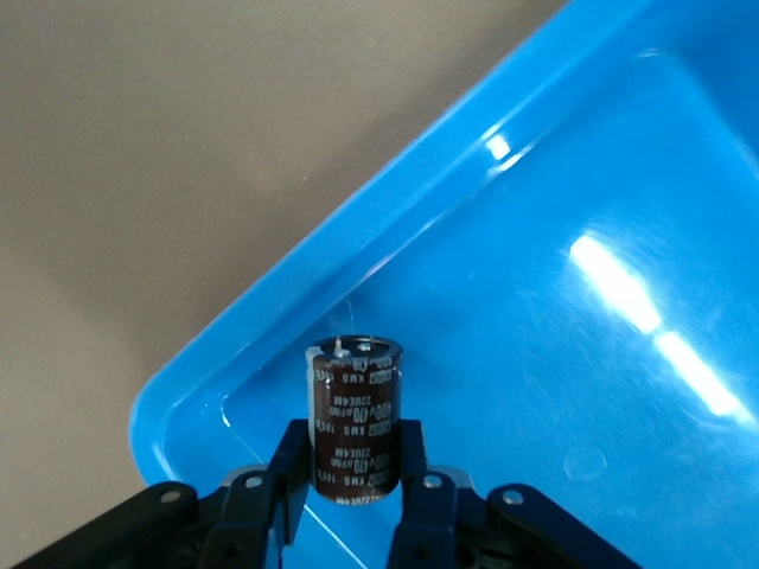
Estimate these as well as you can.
| the electrolytic capacitor width across | 0.027 metres |
| the electrolytic capacitor length | 0.051 metres |
